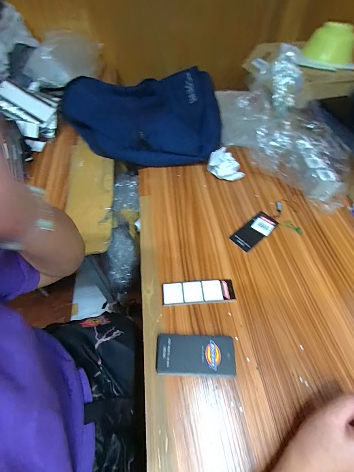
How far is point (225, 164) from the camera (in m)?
0.53
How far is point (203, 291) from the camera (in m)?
0.39
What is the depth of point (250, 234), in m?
0.47
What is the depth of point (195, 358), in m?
0.33
